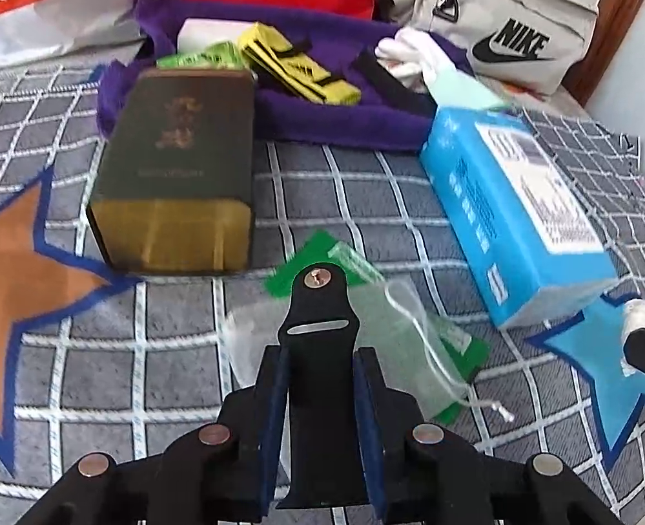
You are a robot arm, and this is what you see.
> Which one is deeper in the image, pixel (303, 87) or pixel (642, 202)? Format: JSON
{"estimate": "pixel (642, 202)"}
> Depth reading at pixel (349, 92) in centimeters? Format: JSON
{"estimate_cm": 30.3}
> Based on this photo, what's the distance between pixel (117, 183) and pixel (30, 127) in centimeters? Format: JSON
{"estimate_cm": 18.8}
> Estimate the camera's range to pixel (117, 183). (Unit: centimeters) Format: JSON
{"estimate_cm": 16.0}
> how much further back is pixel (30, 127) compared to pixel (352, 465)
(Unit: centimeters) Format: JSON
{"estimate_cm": 13.6}
